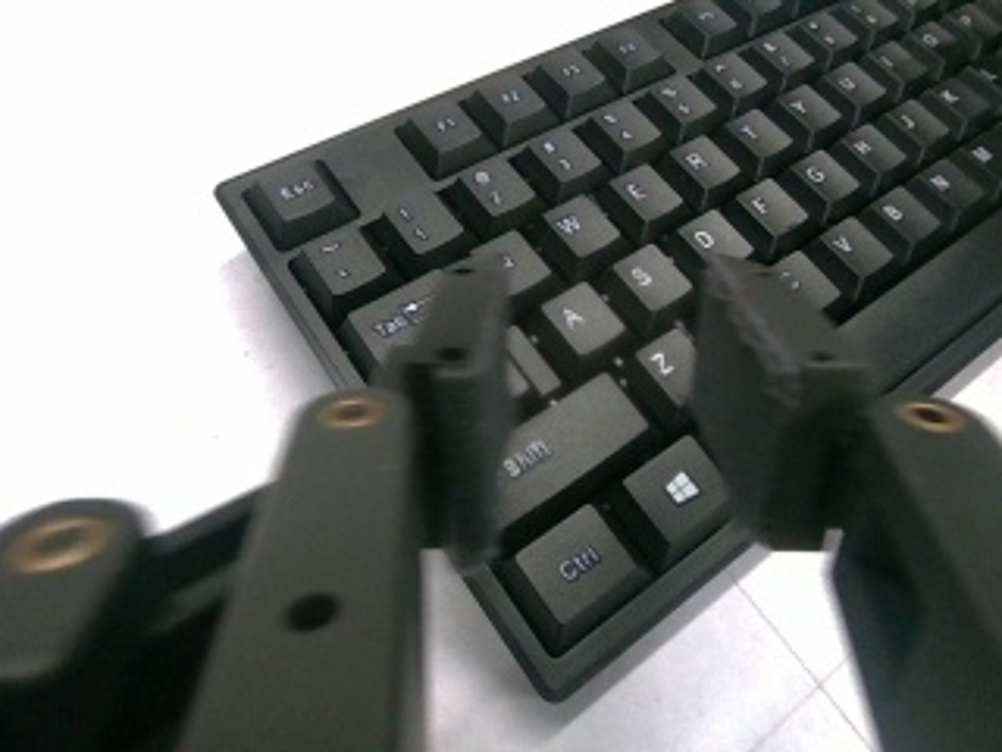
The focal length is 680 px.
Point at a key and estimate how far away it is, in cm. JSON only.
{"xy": [574, 574], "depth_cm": 11.6}
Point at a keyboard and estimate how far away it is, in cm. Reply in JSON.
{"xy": [915, 148], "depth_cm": 17.5}
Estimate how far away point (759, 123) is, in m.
0.171
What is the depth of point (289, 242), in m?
0.142
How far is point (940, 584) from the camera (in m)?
0.059
